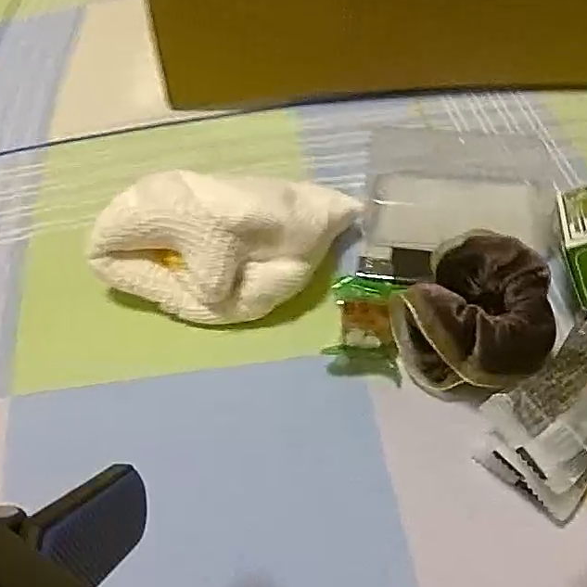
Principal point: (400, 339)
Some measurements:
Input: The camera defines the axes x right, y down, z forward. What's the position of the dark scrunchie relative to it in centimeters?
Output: (3.4, 0.7, 24.0)
